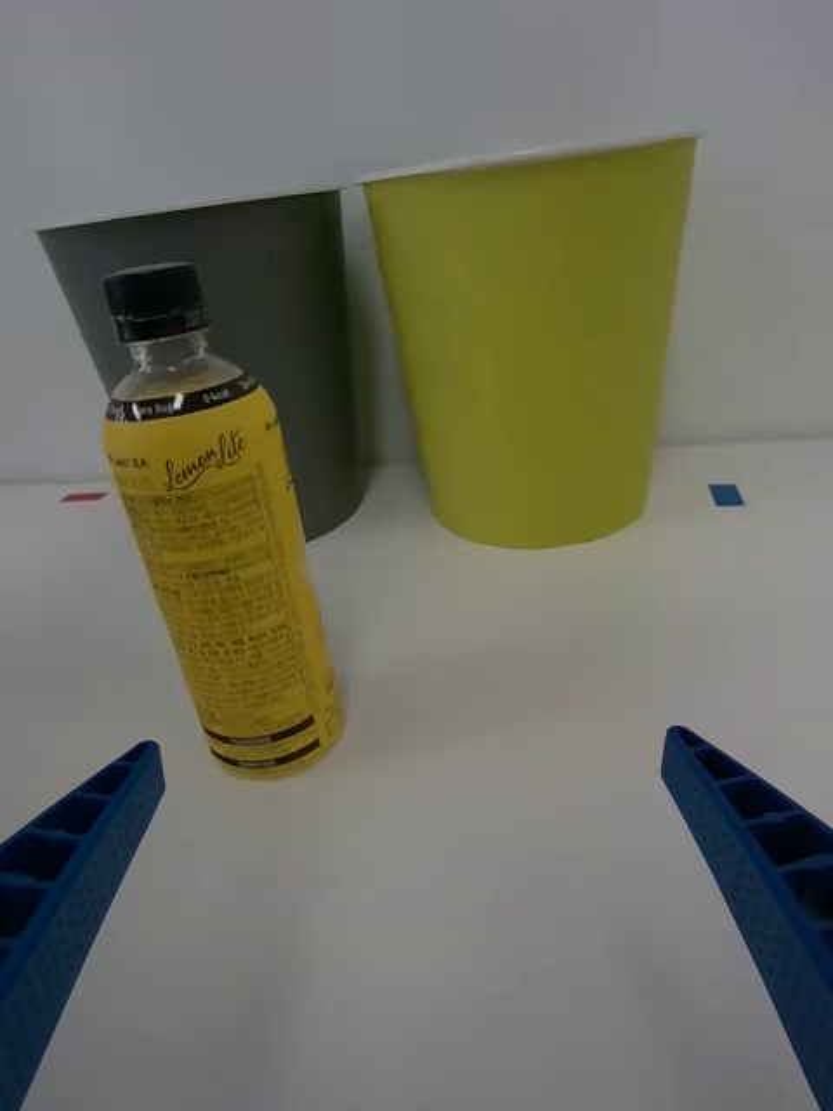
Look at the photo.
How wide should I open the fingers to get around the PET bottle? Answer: 6.0 cm.
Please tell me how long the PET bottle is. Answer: 20.1 cm.
